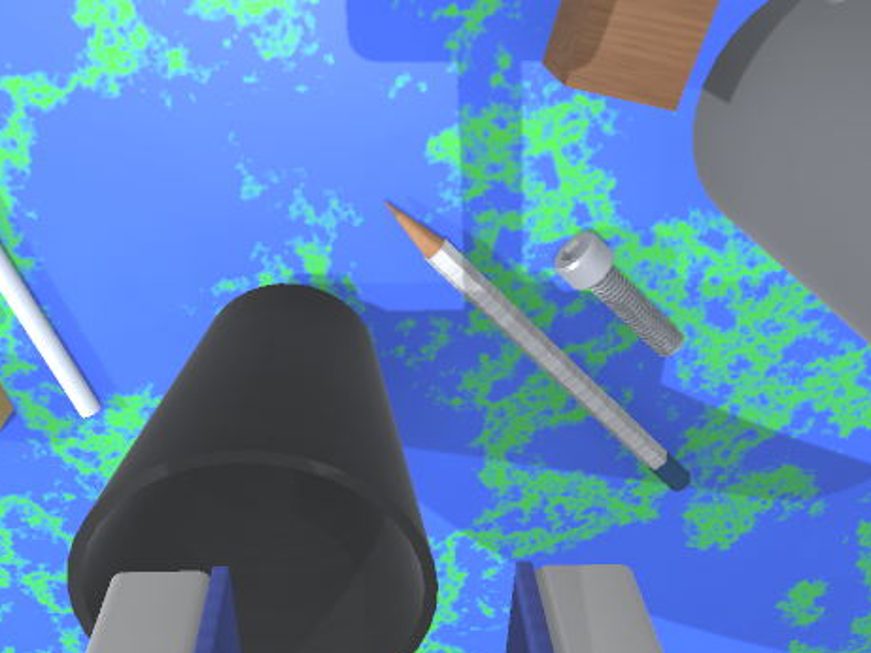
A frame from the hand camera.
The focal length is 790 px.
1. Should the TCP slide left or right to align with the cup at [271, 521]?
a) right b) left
b)
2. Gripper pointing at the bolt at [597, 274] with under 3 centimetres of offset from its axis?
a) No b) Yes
a)
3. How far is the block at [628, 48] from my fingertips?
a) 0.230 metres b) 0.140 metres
b)
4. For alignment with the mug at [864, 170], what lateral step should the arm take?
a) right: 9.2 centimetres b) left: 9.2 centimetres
a)
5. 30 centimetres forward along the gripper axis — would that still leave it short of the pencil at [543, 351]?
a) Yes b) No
b)
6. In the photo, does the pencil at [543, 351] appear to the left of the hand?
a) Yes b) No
b)
